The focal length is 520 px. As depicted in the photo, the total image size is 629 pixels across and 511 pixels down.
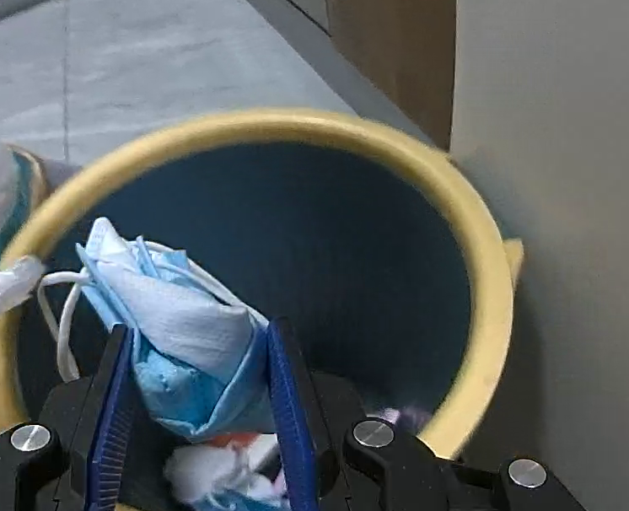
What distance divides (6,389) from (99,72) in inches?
36.40

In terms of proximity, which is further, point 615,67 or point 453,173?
point 453,173

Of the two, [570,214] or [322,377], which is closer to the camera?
[322,377]

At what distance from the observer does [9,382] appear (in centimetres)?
20.3

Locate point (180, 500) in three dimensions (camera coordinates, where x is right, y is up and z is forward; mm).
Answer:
(-97, -196, 370)

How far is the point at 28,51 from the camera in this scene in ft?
3.611

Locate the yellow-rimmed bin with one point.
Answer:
(491,261)

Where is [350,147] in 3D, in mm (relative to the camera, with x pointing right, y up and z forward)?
(22, 62, 300)

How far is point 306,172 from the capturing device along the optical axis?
323 mm

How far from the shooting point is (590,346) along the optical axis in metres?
0.224

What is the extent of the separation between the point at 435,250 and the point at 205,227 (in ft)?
0.515

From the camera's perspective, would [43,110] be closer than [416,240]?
No

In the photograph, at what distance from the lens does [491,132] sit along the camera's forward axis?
248mm

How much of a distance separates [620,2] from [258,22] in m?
0.987

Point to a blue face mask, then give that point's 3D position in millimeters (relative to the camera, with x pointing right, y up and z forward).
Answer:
[179, 320], at (-31, -15, 115)

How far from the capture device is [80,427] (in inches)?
3.12

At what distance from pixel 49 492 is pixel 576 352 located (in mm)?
243

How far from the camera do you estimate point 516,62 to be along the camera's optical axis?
20.6cm

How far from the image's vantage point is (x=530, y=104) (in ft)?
0.688
